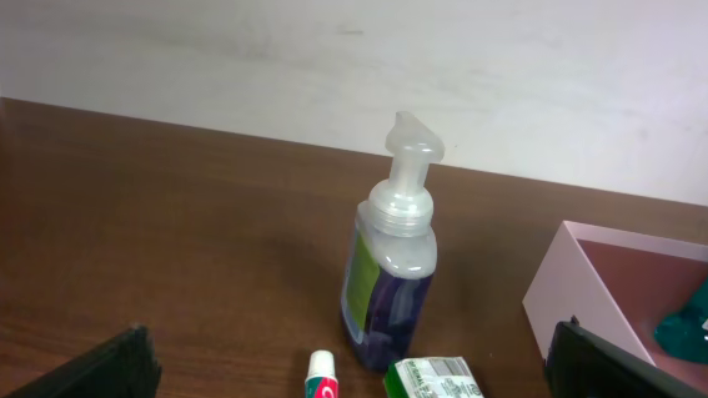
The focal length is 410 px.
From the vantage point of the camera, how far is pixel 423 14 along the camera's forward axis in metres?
0.531

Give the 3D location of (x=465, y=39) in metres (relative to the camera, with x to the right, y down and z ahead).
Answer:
(0.149, -0.214, 0.543)

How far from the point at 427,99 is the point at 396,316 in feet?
1.311

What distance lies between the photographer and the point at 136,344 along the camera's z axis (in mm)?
87

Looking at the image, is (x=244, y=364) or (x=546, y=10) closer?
(x=244, y=364)

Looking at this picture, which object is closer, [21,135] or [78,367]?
[78,367]

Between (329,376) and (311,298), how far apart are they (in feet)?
0.312

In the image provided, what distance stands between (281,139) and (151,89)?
20.3 cm

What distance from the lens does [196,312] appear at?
31.3 cm

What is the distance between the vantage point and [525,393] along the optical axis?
28.9 centimetres

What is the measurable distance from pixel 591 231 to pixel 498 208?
0.210m

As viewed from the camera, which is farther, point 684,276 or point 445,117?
point 445,117

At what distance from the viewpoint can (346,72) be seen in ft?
1.884

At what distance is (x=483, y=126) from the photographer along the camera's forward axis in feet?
1.971

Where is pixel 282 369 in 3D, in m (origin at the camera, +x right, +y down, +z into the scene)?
(-0.049, 0.118, 0.279)

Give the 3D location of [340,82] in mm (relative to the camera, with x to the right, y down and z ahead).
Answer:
(-20, -166, 582)

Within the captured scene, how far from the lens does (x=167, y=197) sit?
0.446 metres

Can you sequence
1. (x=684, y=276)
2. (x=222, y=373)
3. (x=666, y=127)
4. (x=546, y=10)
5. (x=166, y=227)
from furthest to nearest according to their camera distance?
(x=666, y=127), (x=546, y=10), (x=166, y=227), (x=684, y=276), (x=222, y=373)

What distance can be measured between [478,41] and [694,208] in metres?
0.442

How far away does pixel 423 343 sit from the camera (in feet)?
1.040

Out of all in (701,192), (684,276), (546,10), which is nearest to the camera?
(684,276)

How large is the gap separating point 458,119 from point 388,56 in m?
0.137

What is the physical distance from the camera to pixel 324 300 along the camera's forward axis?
34.4cm
